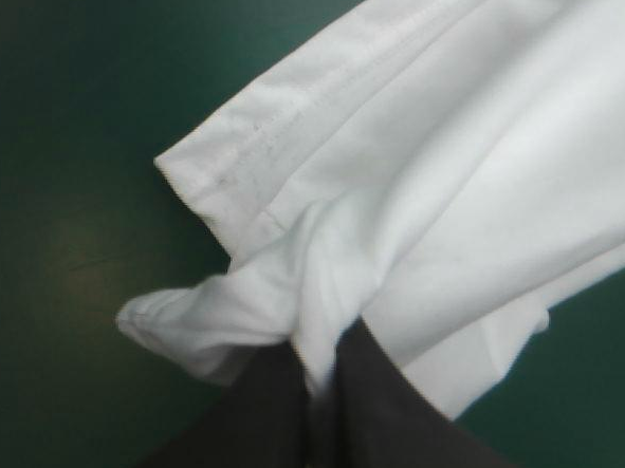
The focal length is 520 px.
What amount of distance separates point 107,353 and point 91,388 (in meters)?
0.015

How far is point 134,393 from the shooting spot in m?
0.200

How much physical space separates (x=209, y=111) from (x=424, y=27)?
79 mm

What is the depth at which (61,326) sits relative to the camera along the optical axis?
0.194 m

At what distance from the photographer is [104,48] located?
177mm

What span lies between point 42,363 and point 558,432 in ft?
0.643

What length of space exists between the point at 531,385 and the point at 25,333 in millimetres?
188

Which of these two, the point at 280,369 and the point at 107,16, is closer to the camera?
the point at 280,369

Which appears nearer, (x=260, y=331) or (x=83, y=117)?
(x=260, y=331)

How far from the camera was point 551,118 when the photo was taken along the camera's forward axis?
0.167 metres

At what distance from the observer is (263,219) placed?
0.178 meters

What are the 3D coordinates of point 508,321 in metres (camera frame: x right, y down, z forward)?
(0.069, 0.031, 0.187)

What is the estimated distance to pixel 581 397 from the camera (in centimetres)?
20.6

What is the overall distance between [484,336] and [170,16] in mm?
156

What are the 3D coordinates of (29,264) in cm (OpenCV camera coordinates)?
(-10.0, 1.1, 18.9)

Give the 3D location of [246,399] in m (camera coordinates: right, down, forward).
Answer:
(-0.010, 0.024, 0.079)

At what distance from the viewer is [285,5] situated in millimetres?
176

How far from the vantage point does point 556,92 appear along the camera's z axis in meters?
0.166

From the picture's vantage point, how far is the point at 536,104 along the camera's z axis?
0.544 ft

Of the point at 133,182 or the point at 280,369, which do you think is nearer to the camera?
the point at 280,369

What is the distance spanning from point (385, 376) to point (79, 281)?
142 millimetres
